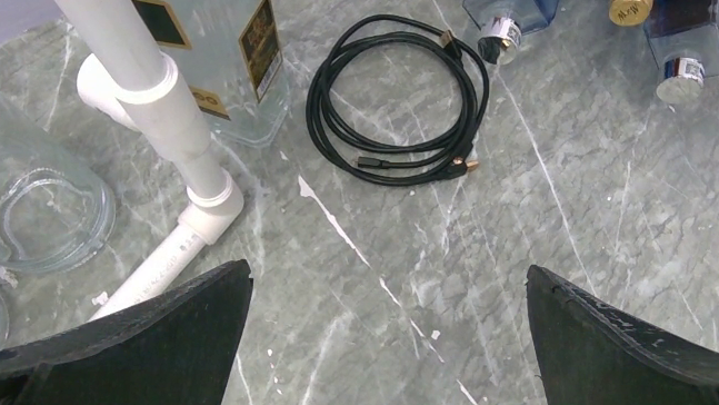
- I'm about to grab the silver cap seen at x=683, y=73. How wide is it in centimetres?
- 3.2 centimetres
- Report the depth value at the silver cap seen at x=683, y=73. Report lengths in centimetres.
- 38.3 centimetres
